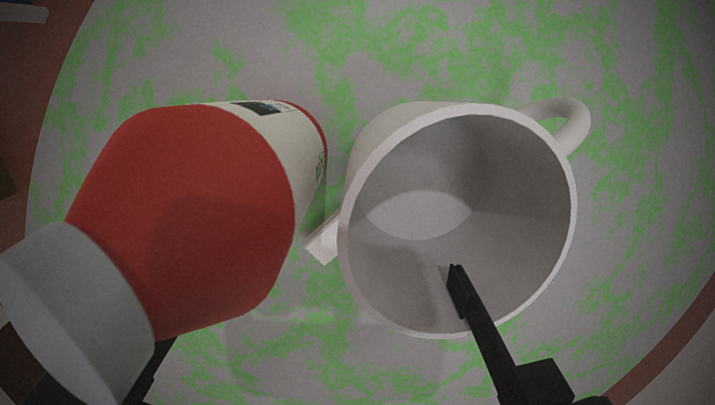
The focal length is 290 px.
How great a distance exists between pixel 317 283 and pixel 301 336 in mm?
53

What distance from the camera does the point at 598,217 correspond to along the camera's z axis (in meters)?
0.172

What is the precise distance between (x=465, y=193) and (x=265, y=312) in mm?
159

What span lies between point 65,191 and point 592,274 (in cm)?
46.3

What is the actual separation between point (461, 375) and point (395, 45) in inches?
10.43

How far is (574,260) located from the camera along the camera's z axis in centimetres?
18.4

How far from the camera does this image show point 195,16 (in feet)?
0.426

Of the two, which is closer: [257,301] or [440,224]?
[257,301]

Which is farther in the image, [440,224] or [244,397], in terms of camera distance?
[244,397]

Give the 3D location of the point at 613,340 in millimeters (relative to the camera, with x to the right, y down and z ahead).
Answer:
(302, 163, 225)

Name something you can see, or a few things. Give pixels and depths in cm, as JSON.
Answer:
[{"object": "block", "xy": [324, 240], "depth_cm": 16.1}, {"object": "mug", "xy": [458, 209], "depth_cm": 16.5}, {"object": "bottle", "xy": [167, 234], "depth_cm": 4.1}]

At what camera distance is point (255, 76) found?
0.472 ft

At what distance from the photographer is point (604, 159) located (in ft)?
0.513

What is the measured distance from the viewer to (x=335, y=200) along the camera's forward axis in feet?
0.551

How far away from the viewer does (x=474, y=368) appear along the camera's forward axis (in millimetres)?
221

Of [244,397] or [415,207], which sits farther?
[244,397]

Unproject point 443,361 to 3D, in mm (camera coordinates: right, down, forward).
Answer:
(72, 134, 216)

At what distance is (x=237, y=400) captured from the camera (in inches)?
9.58
